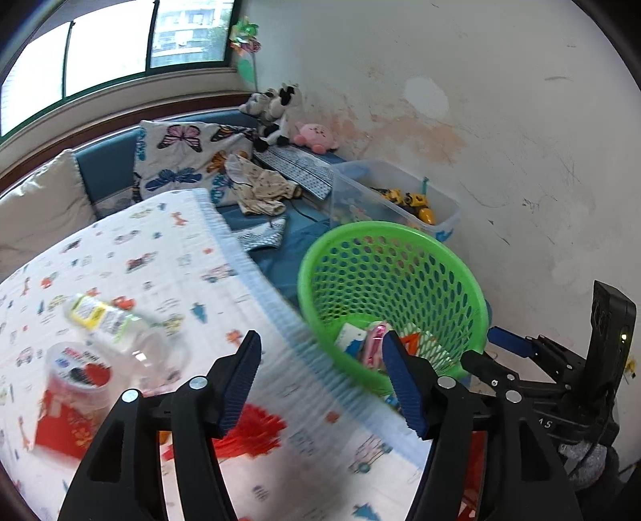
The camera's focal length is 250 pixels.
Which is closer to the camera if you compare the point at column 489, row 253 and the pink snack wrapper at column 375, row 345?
pink snack wrapper at column 375, row 345
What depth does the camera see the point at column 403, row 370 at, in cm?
8.9
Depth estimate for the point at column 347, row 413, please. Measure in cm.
21.7
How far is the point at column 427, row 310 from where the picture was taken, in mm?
421
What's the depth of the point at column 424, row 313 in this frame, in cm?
43.3
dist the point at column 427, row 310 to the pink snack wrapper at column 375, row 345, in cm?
12.9
